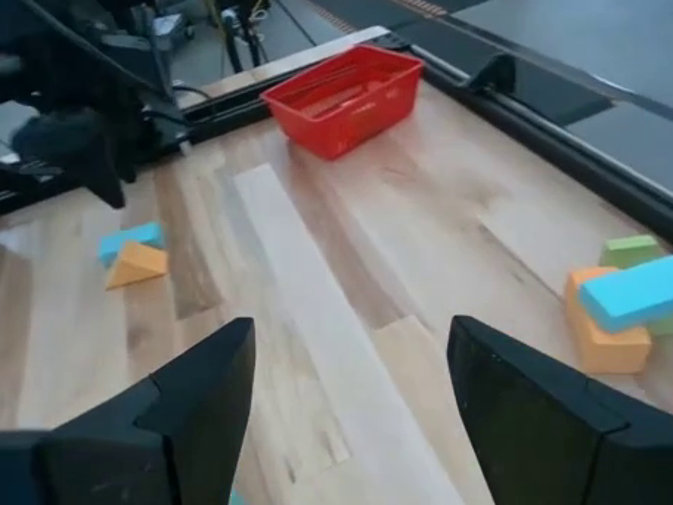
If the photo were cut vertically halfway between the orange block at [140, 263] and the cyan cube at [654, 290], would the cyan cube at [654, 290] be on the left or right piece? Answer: right
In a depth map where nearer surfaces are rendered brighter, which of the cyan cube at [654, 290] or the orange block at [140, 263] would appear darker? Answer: the orange block
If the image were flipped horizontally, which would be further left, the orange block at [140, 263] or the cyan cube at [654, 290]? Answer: the cyan cube
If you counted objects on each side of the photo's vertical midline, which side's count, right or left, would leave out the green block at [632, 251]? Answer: left
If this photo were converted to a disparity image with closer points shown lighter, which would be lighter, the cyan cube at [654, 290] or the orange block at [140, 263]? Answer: the cyan cube
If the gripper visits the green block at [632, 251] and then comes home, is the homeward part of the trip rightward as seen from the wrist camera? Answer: no
